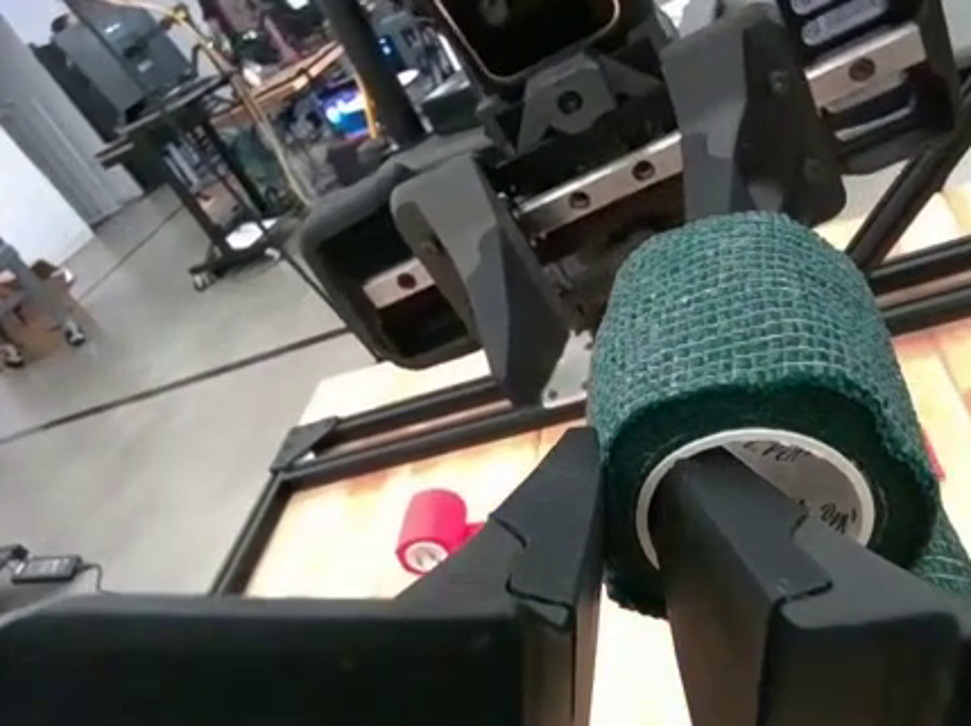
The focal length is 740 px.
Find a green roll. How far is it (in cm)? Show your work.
Pixel: (745, 365)
Endpoints: (589, 420), (908, 402)
Size in the image = √((908 − 589)² + (420 − 402)²) = 320 px
Actual size ≈ 4.3 cm
Distance = focal length × actual size ÷ size in the image = 740 × 4.3 ÷ 320 = 9.9 cm
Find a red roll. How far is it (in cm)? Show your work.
Pixel: (433, 528)
Endpoints: (398, 560), (460, 498)
Size in the image = √((460 − 398)² + (560 − 498)²) = 88 px
Actual size ≈ 6.4 cm
Distance = focal length × actual size ÷ size in the image = 740 × 6.4 ÷ 88 = 53.8 cm
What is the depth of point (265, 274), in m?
4.261
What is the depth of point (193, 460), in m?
2.819
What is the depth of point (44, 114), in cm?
510.1
